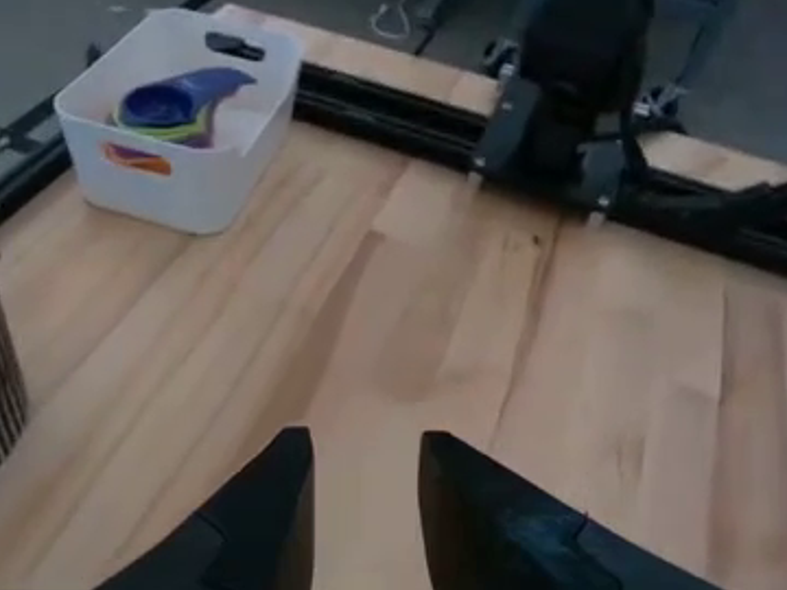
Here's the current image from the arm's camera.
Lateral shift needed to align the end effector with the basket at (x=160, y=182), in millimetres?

124 mm left

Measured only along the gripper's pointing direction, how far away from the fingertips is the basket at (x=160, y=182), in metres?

0.427 m

